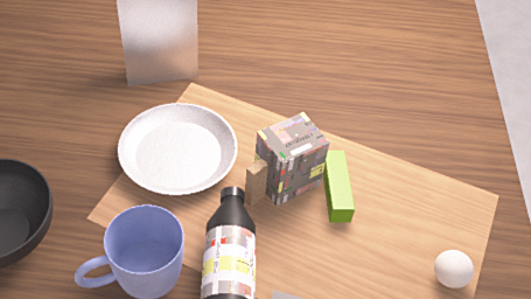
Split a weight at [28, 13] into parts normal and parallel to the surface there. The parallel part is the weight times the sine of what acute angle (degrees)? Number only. 0
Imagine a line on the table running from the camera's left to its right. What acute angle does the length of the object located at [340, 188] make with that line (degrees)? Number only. 87
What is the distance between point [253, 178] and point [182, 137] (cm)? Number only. 15.6
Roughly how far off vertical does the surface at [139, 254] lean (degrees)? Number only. 90
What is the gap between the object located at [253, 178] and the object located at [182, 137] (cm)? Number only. 3.5
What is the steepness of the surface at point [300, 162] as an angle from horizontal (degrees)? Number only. 89
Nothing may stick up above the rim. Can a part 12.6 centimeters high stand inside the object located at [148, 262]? no
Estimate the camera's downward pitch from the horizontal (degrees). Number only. 50
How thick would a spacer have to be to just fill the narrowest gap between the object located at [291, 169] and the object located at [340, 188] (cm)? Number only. 0.6
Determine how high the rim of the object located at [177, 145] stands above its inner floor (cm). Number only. 1.7
